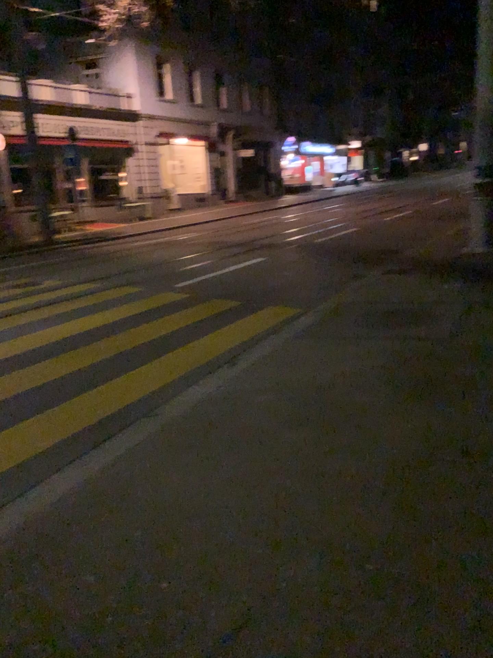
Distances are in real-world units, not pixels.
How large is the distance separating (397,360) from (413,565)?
277 centimetres

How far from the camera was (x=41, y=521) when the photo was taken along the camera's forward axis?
115 inches

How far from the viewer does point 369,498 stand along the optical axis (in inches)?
111

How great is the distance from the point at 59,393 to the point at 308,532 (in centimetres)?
297

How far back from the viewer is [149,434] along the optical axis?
3.94 m

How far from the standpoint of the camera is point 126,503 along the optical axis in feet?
9.91

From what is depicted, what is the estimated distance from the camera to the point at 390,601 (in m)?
2.10

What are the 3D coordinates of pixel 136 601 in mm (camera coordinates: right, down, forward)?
(-446, 1140, 2229)

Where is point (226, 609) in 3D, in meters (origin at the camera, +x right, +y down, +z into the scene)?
(-0.08, 1.12, 2.12)

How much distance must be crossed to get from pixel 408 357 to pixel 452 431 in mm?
1511

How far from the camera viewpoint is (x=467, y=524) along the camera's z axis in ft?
8.28

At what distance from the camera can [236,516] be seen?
2.78 metres

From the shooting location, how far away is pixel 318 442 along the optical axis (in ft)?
11.5

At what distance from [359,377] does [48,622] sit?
3048 millimetres

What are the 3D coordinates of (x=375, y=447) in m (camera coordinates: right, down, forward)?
(0.79, 0.77, 3.35)

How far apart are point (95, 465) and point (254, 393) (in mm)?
1465

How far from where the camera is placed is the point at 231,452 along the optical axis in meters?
3.51
